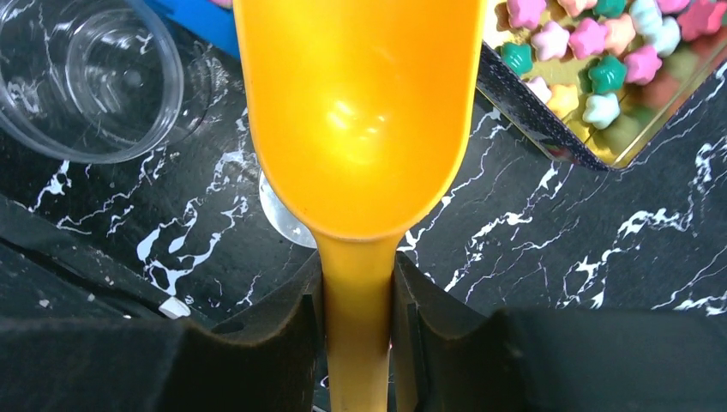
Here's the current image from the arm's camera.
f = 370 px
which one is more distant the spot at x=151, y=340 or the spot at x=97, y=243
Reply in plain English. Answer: I think the spot at x=97, y=243.
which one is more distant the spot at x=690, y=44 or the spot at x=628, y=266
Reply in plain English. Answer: I think the spot at x=628, y=266.
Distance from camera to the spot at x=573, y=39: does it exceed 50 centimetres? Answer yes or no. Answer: No
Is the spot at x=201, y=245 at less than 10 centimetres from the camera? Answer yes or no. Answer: No
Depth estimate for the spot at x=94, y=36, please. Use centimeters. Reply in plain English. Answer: Close to 21.1 centimetres.
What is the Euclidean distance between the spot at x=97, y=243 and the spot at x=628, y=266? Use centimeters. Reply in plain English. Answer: About 40.4 centimetres apart.
